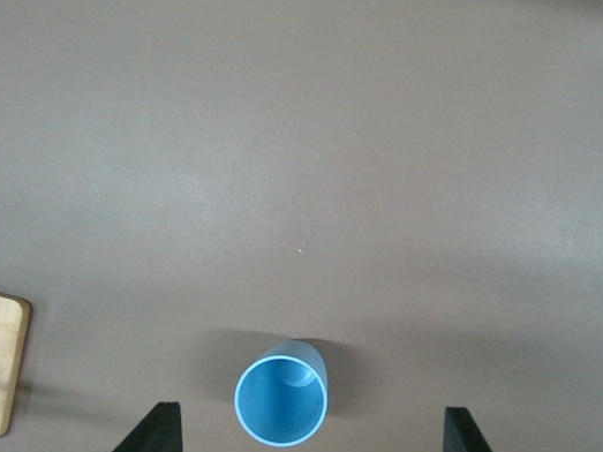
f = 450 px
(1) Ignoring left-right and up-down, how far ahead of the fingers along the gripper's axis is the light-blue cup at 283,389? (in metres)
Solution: Around 0.299 metres forward.
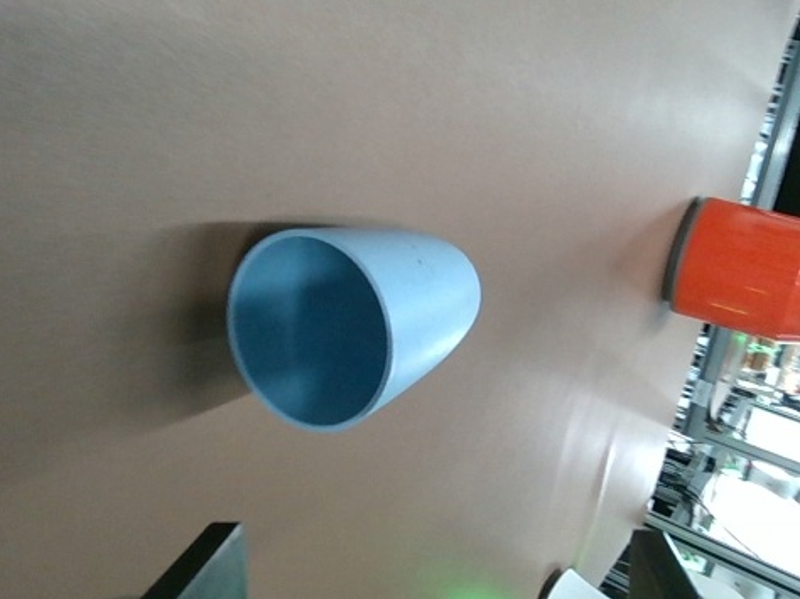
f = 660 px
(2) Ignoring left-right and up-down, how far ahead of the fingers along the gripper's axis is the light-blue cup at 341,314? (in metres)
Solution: Around 0.133 metres forward.
